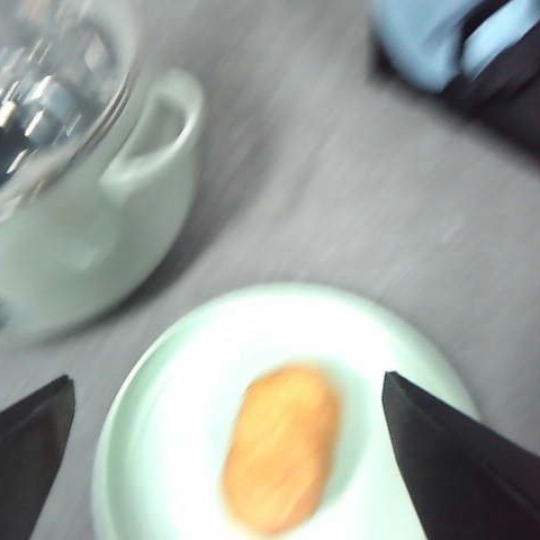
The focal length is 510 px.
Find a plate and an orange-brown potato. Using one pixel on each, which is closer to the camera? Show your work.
Plate: at (163, 447), depth ≈ 30.2 cm
Orange-brown potato: at (278, 467), depth ≈ 23.7 cm
Compare the depths: 23.7 < 30.2
Answer: orange-brown potato
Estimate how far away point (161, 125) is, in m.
0.288
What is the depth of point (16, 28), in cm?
36.4
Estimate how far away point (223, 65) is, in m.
0.458
